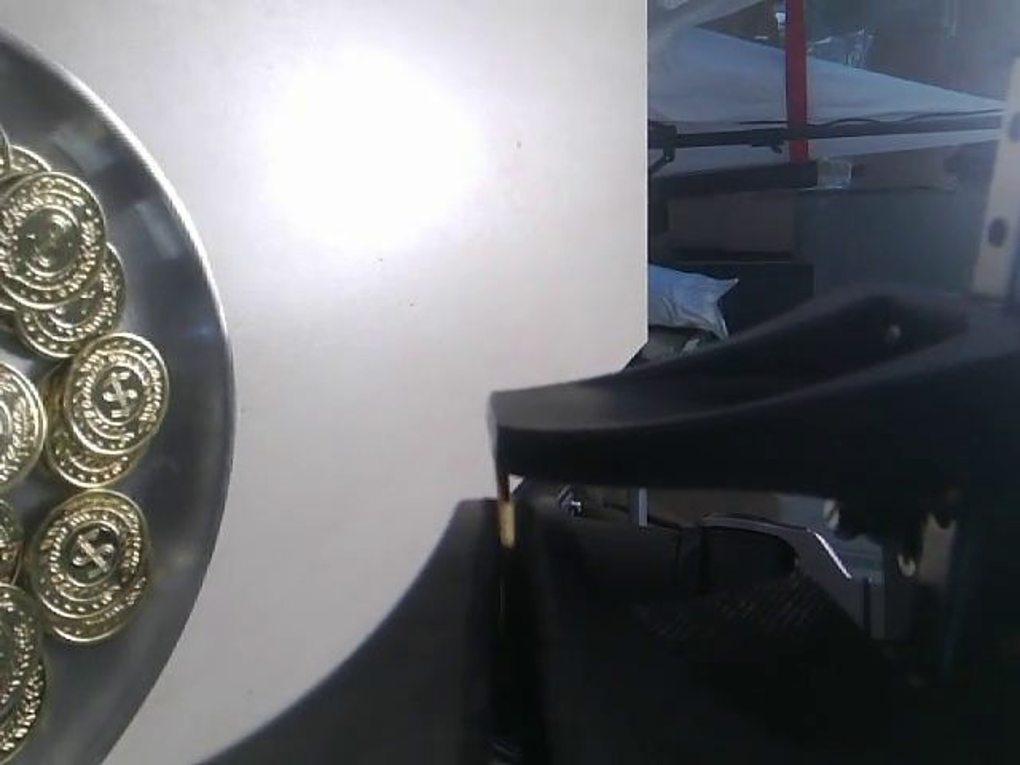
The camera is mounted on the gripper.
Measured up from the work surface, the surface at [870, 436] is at 19.6 cm.
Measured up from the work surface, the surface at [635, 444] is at 16.7 cm.
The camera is 19.2 cm above the work surface.
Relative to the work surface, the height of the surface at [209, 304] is 1.5 cm.
